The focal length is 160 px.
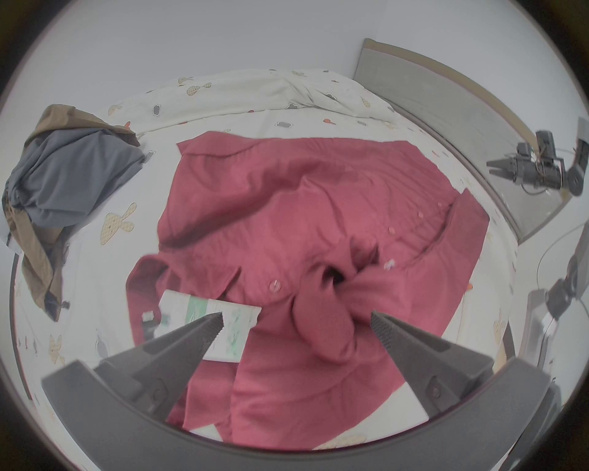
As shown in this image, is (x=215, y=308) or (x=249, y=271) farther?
(x=249, y=271)

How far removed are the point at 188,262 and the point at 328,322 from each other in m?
0.140

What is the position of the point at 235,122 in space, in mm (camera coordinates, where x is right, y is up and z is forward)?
(-157, 303, 352)

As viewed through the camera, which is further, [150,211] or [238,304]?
[150,211]

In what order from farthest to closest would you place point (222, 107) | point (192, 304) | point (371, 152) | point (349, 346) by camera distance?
point (222, 107) → point (371, 152) → point (192, 304) → point (349, 346)

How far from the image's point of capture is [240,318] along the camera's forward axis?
0.130m

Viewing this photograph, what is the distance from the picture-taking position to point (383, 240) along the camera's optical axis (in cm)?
20.6

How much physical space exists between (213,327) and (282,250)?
11.4 cm

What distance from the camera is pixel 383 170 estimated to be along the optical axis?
11.69 inches

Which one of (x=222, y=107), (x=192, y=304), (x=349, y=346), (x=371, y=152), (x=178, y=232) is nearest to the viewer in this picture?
(x=349, y=346)

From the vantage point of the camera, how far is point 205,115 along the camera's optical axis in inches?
14.24

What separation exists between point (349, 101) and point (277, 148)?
0.475 meters

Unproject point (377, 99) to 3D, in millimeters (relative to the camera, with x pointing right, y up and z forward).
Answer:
(353, 581, 495)

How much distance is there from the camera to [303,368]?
4.43 inches

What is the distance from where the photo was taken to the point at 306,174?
0.225 meters

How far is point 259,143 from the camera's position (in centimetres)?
19.1

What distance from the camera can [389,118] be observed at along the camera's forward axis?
0.489 m

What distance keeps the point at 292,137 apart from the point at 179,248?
320mm

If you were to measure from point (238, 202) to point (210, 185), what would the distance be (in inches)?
1.37

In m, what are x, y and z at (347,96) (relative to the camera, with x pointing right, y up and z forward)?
(0.187, 0.490, 0.430)

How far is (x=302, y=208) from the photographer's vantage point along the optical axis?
21.3cm

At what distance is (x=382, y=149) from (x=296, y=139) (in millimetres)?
236

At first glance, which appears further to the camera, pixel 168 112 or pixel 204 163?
pixel 168 112
